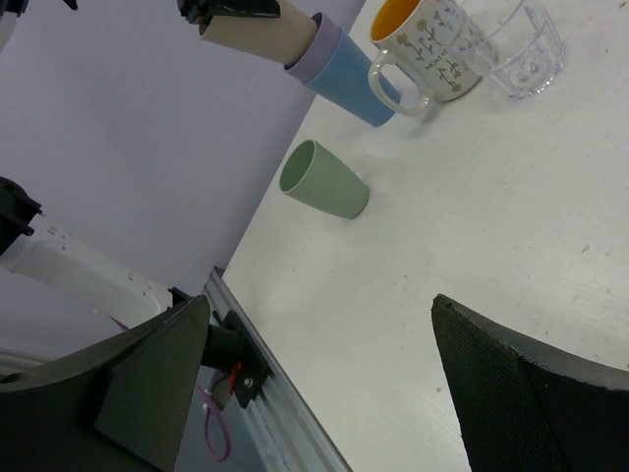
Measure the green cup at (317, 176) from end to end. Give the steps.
True size ≈ 11.7 cm
Edges: (287, 161), (366, 200)
Size in pixels = √((366 − 287)² + (200 − 161)²) = 88 px
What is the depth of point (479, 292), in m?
0.333
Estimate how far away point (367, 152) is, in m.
0.567
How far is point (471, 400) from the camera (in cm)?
10.8
